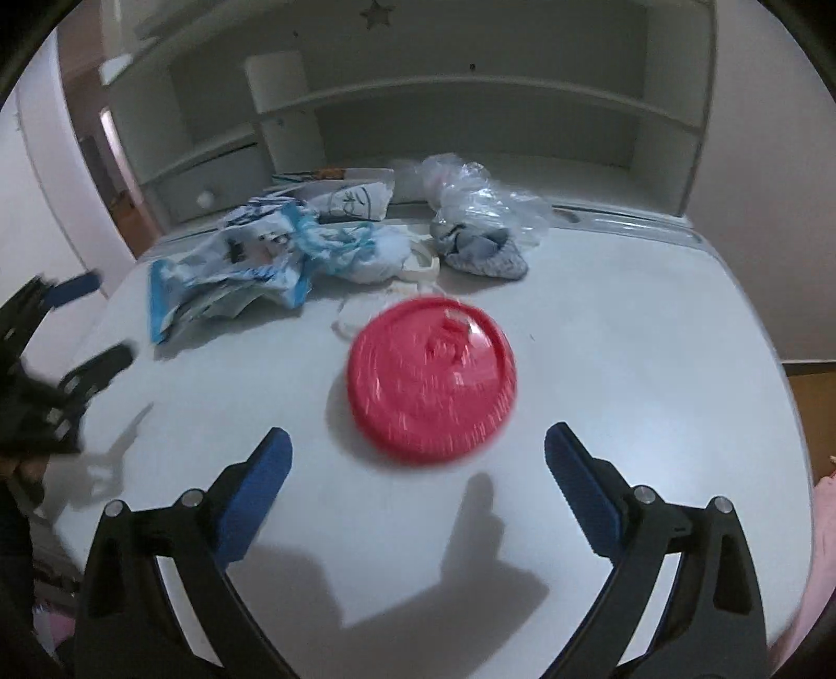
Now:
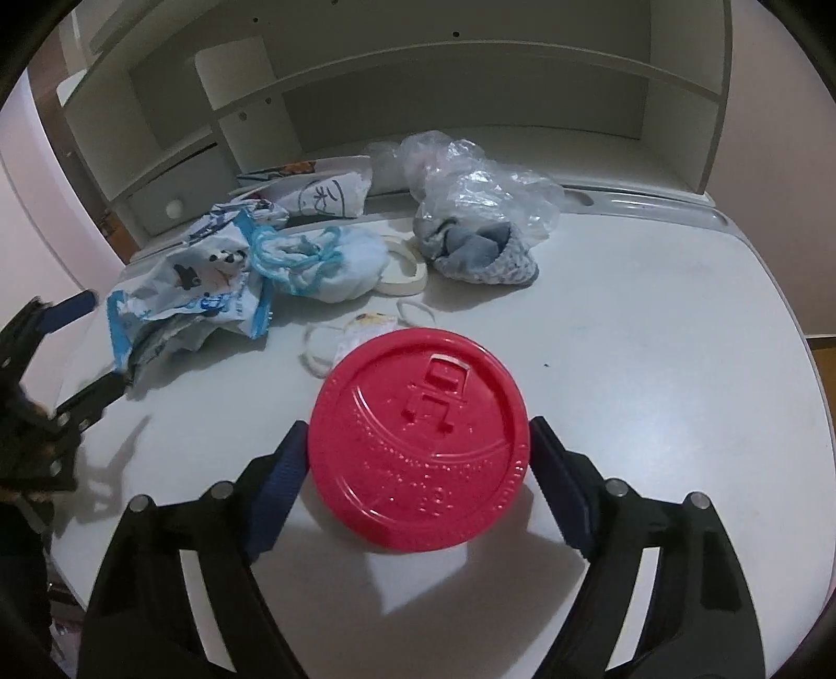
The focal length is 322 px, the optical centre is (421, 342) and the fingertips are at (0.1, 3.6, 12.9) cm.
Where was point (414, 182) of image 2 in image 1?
[431, 194]
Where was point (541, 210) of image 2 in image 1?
[533, 222]
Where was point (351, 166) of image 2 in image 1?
[377, 177]
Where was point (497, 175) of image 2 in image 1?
[500, 193]
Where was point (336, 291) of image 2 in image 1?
[368, 273]
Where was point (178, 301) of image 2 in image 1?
[225, 271]
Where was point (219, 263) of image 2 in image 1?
[267, 243]
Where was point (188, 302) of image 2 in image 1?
[235, 272]
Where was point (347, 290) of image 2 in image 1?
[377, 273]
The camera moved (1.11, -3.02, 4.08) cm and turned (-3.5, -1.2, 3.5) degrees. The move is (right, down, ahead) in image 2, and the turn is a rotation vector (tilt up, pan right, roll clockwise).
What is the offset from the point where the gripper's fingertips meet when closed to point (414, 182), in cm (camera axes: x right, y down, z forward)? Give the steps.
Match in image 1: (431, 194)
Lens distortion: too large to triangulate
Depth by eye ≈ 20.6 cm
Right of the camera ≈ -0.5 cm
Down from the camera ≈ -11.3 cm
Offset = (right, down, depth) - fingertips = (-0.5, -11.3, 20.6) - (0.1, 3.6, 12.9) = (-0.6, -14.9, 7.7) cm
Between the fingers? no
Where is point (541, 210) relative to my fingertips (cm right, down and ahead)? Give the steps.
Match in image 1: (533, 222)
Lens distortion: noticeable, but triangulation still works here
Without the rotation = (533, 222) rotated by (3.5, 1.2, -3.5) degrees = (535, 191)
Parallax in y = 191 - 210 = -19 px
Pixels from centre = 191 - 342 = -151 px
Depth = (focal length · move down - pixels from centre · move ahead) / parallax = (322 · (-3.02) - (-151) · 4.08) / (-19) = (-972.44 - (-616.08)) / (-19) = -356.36 / (-19) = 18.8 cm
Right of the camera ≈ 7.8 cm
Down from the camera ≈ -8.7 cm
Offset = (right, down, depth) - fingertips = (7.8, -8.7, 18.8) - (0.1, 3.6, 12.9) = (7.7, -12.3, 5.9) cm
Between the fingers? no
